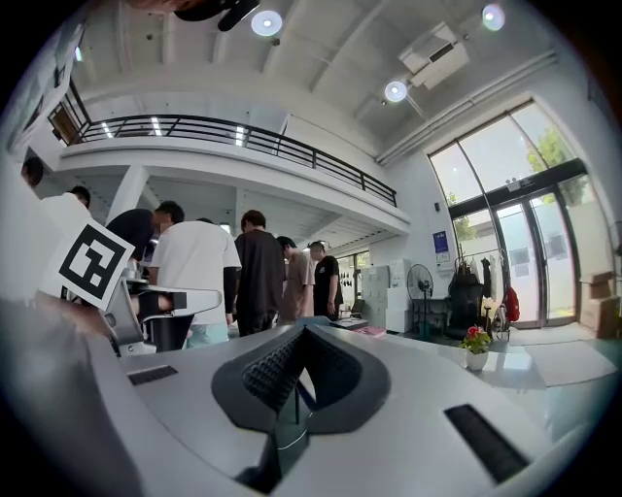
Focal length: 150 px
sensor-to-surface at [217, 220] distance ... 3.2m
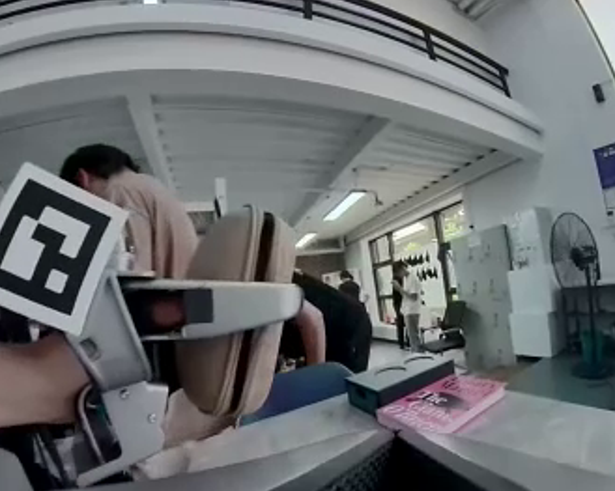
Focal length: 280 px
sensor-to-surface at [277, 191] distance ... 4.2m
